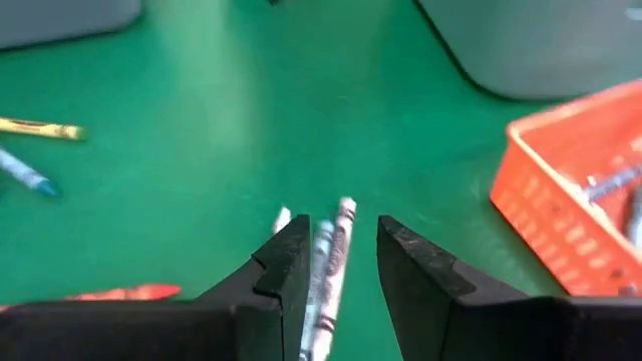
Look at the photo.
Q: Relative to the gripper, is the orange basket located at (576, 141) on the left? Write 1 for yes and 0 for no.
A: 0
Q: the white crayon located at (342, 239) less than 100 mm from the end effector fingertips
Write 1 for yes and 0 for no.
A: 1
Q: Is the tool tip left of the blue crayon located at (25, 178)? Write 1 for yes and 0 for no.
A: 0
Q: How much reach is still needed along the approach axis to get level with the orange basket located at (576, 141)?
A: 4.1 in from the fingertips.
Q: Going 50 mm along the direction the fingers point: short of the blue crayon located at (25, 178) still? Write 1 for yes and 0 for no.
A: 1
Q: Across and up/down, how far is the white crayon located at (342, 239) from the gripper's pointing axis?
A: You'd move 0.1 in to the right and 1.5 in down.
